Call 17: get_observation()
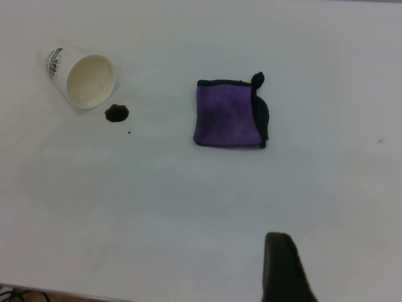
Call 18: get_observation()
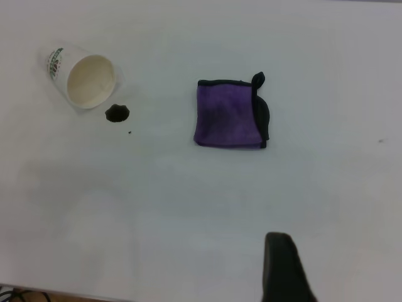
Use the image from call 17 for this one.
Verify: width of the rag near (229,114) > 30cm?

No

